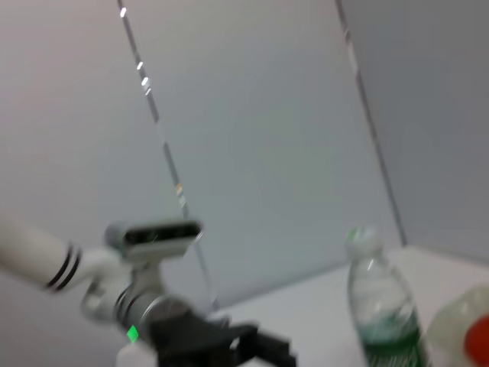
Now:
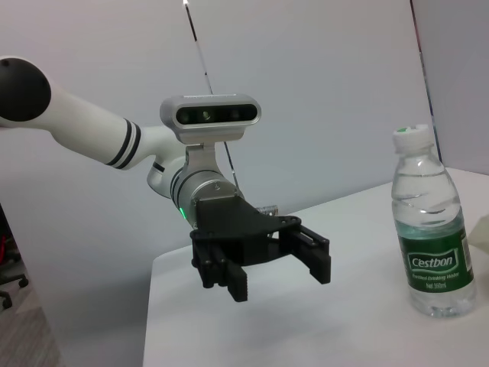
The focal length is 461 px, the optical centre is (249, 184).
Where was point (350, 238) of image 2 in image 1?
[318, 326]
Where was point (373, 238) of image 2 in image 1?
[340, 327]
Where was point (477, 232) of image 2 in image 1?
[434, 329]
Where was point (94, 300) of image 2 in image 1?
out of view
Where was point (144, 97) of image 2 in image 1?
[108, 190]
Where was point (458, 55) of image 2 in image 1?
[407, 140]
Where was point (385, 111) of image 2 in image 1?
[345, 192]
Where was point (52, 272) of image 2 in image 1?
out of view
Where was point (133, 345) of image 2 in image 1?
out of view
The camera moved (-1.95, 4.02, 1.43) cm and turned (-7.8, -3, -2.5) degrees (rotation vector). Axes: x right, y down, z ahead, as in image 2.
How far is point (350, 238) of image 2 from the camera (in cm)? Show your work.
In image 1: (318, 326)
Lens distortion: small
With the camera's turn undone = (318, 326) rotated by (7.8, 3, 2.5) degrees = (335, 264)
Shift in y = 264 - 238 = 26 px
Pixels from centre = 264 - 184 = 80 px
Depth = (focal length × move down - pixels from centre × move ahead) / shift = (461 × 4.02 - 80 × 1.43) / 26 = (1853.22 - 114.4) / 26 = 1738.82 / 26 = 66.9 cm
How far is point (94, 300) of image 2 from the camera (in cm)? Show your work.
In image 1: out of view, so can't triangulate
Depth ≈ 83.9 cm
